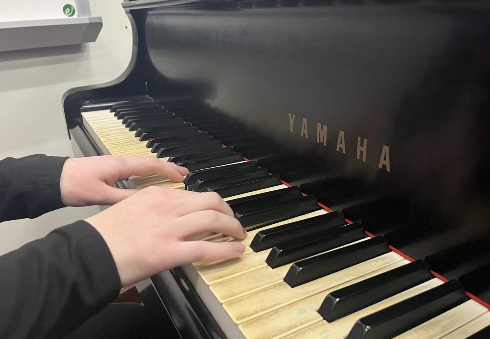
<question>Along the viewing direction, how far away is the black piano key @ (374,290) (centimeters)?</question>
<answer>around 44.0 cm</answer>
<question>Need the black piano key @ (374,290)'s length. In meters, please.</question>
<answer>around 0.085 m</answer>
